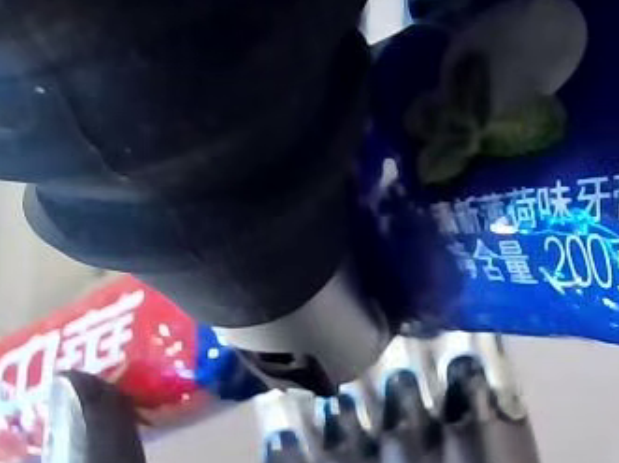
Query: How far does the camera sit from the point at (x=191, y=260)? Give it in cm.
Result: 8.8 cm
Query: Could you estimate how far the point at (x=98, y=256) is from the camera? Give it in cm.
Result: 9.0 cm
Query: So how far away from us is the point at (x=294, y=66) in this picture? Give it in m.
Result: 0.067 m
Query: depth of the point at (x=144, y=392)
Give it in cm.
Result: 21.3 cm
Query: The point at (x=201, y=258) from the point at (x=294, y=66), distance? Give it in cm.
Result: 3.5 cm
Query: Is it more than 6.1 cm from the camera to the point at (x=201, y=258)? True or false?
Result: True
